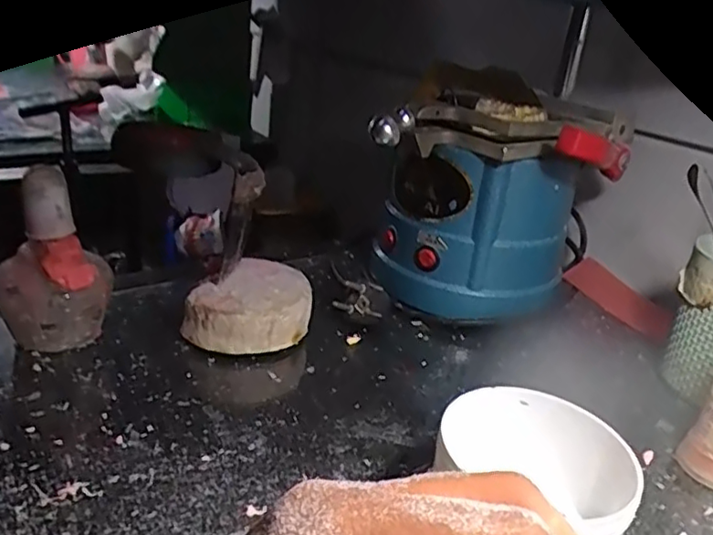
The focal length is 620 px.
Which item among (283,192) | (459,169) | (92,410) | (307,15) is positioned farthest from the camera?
(283,192)

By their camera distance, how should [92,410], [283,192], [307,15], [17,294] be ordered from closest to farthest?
[92,410] < [17,294] < [307,15] < [283,192]

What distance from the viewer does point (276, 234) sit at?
3.315ft

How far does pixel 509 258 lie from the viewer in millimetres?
511

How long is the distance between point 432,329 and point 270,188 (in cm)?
59.4

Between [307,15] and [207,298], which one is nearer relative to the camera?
[207,298]

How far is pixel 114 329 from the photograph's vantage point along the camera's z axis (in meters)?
0.465

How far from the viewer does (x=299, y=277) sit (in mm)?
489

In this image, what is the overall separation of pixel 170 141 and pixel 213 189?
0.208 m

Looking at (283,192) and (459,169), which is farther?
(283,192)

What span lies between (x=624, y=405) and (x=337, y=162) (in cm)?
73.1

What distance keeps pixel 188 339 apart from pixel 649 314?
43.3cm

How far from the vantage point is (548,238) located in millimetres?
526

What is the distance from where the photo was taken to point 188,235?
0.907 metres

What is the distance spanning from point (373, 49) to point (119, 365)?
2.599ft

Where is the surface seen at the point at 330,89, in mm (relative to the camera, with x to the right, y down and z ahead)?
(-43, -299, 1039)

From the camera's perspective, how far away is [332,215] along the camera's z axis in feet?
3.572

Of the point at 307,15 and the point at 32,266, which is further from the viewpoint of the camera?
the point at 307,15

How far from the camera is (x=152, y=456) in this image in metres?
0.343

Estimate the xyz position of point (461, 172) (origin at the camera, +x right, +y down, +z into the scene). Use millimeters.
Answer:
(80, -73, 475)

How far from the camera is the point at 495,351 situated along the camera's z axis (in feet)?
1.622

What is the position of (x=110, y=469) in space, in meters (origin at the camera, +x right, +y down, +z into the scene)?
(-0.132, 0.108, 0.332)

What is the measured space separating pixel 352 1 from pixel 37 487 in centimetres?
84.8
